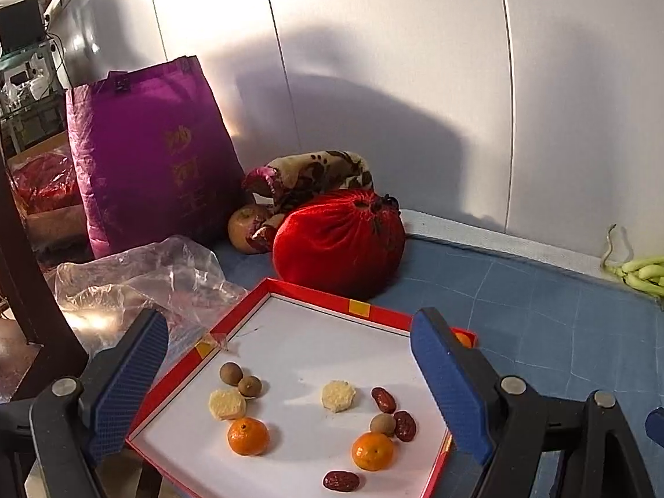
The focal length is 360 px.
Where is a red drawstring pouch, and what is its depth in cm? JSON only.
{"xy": [343, 242], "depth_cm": 42.0}
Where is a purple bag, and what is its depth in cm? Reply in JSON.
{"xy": [156, 163], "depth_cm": 46.8}
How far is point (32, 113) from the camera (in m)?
1.000
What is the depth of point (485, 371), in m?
0.074
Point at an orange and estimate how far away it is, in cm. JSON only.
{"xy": [372, 451], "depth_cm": 22.7}
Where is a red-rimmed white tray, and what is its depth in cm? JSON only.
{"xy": [301, 338], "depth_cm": 37.8}
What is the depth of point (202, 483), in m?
0.234
